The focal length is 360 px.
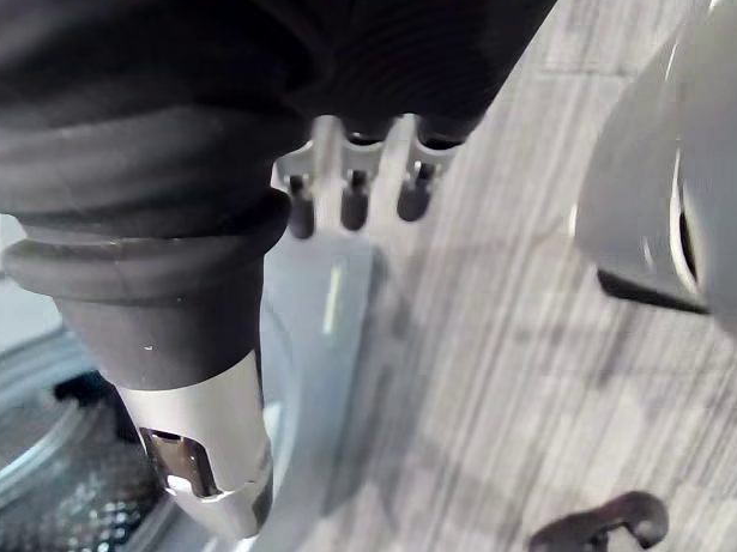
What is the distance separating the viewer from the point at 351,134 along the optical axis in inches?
4.42

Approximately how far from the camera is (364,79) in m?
0.062

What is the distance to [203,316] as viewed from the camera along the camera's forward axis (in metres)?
0.058

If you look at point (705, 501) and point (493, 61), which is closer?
point (493, 61)

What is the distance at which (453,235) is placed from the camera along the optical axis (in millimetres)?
620

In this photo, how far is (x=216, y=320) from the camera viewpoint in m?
0.060

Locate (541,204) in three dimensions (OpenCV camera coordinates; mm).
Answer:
(260, -109, 561)

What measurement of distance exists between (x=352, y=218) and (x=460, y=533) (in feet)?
2.196

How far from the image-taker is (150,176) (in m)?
0.041

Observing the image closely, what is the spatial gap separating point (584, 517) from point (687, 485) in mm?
144

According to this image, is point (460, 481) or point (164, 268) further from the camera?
point (460, 481)

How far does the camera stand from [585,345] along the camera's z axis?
538 millimetres

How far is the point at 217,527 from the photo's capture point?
8.1 cm

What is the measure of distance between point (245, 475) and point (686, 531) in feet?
2.239

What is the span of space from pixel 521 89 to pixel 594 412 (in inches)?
19.60

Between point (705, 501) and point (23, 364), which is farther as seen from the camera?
point (705, 501)

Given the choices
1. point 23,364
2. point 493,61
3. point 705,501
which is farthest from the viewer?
point 705,501

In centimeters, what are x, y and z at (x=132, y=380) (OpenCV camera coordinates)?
(-4.0, 1.8, 5.9)

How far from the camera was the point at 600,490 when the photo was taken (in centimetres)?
52.9

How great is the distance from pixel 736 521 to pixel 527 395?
0.289 m

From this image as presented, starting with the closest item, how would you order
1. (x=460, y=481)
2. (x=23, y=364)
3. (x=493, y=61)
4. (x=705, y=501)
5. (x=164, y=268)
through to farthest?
(x=164, y=268) < (x=493, y=61) < (x=23, y=364) < (x=705, y=501) < (x=460, y=481)

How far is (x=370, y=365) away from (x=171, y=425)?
2.103 feet

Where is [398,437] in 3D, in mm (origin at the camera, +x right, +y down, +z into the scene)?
(55, 305, 676)
